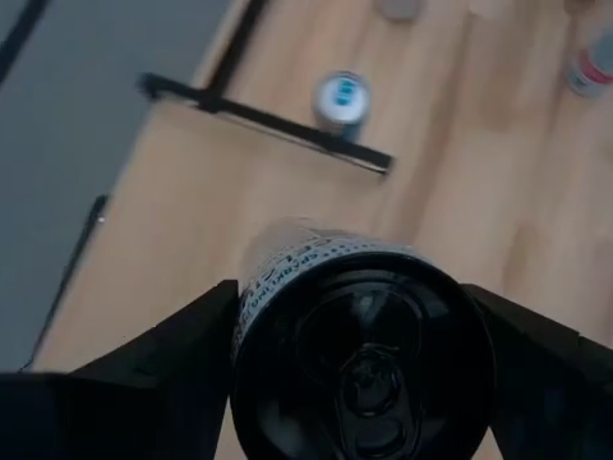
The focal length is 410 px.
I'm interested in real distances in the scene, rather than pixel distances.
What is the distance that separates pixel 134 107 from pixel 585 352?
4.986ft

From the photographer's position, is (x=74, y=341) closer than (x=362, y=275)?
No

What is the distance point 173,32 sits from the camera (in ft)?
4.757

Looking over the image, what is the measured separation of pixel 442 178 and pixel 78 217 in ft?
3.937

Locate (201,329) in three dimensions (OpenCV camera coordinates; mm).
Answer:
(-19, 18, 76)

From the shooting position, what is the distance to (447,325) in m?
0.083

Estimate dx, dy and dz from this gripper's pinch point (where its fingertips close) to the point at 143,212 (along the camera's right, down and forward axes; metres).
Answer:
(-0.141, -0.034, 0.218)

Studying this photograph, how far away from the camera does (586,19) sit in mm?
543

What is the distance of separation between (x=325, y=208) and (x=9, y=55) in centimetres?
159.2

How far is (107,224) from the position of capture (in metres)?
0.323

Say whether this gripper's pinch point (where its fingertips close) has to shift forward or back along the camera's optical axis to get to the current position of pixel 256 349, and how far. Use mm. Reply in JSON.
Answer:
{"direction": "back", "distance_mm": 29}

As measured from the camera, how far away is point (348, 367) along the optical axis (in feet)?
0.263

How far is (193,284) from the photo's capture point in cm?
31.6

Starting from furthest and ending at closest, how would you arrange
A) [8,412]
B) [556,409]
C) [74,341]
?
[74,341] > [556,409] > [8,412]

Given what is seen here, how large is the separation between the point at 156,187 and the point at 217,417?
10.86 inches

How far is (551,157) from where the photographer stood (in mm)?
500

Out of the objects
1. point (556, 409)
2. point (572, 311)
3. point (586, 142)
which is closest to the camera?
point (556, 409)

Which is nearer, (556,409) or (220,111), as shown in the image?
(556,409)

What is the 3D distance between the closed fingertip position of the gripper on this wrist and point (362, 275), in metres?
0.030

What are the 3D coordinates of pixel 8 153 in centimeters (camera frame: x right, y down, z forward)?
(-95.1, -24.2, 134.7)

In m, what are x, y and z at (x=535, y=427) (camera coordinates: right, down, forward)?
(0.041, 0.035, 0.072)

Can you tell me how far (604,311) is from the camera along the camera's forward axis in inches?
18.23

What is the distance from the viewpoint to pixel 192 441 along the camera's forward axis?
71mm

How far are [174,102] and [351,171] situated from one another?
0.157 metres

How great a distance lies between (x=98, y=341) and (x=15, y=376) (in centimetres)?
30.4

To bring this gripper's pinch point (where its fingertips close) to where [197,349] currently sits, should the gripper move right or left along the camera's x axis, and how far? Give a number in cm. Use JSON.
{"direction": "left", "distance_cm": 3.3}
